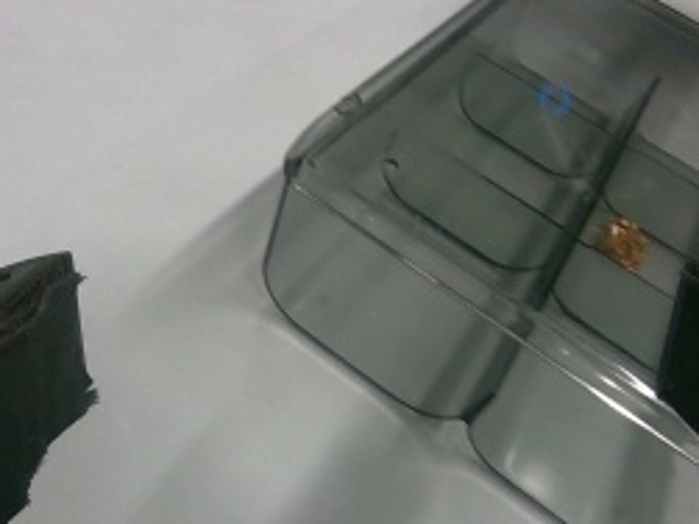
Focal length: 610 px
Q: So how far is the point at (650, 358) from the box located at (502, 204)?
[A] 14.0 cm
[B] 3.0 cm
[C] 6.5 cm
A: C
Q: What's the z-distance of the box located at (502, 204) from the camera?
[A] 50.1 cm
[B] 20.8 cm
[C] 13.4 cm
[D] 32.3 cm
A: B
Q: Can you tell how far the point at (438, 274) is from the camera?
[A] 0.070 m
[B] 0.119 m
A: B
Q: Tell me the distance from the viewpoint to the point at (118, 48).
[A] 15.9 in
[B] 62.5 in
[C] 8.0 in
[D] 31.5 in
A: C
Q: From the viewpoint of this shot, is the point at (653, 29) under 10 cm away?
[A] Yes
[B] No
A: B
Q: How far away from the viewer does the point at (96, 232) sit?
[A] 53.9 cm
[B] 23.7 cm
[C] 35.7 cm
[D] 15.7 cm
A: D
